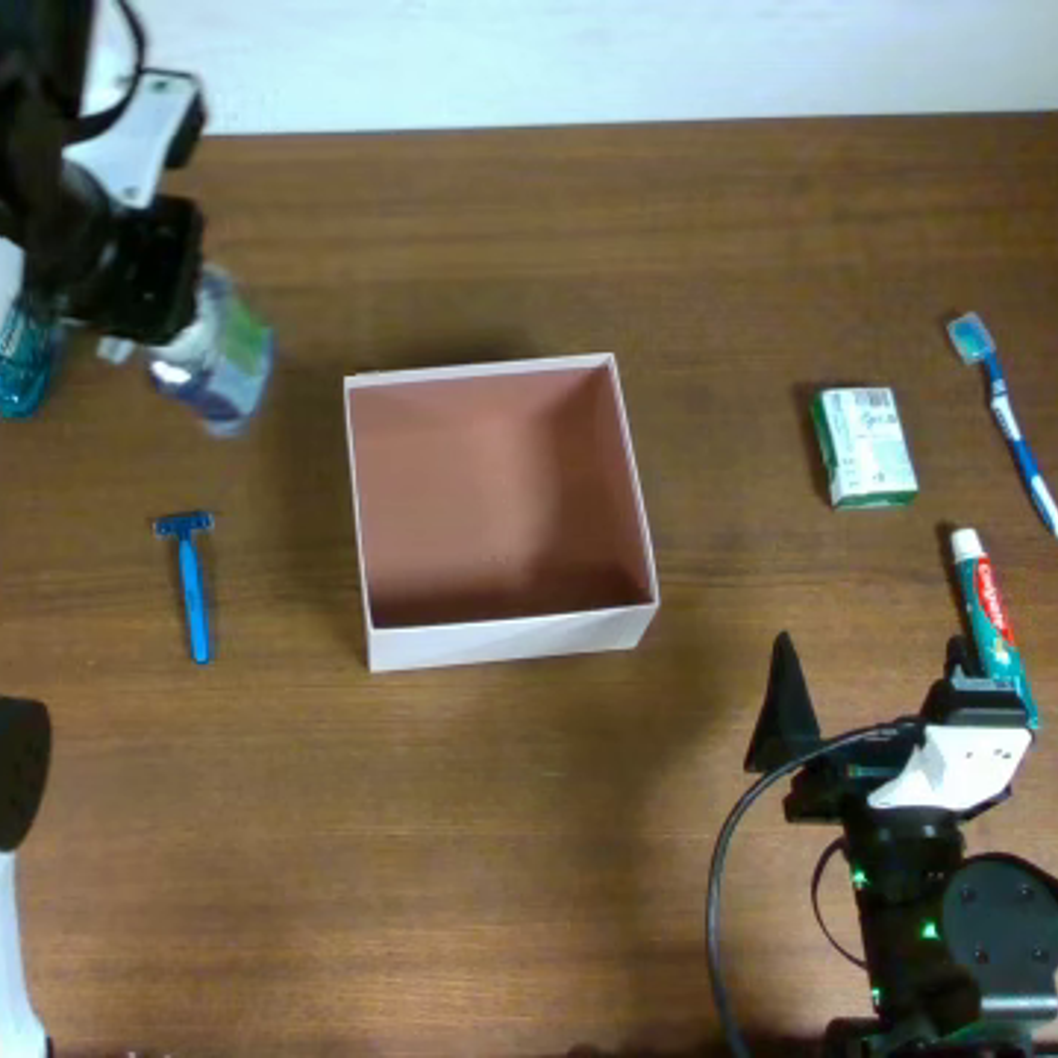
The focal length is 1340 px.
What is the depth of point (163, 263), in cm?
61.1
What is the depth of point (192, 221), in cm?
61.0
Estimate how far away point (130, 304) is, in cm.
61.3
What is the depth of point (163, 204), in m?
0.61
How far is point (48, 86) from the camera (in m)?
0.53
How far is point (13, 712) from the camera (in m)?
0.53
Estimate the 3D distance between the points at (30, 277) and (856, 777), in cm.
47.9
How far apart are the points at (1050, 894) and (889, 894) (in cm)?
9.2
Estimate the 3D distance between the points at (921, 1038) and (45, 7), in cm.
60.5
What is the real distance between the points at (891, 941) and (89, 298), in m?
0.50
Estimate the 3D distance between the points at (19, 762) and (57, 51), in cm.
28.0
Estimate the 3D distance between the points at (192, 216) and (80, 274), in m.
0.06
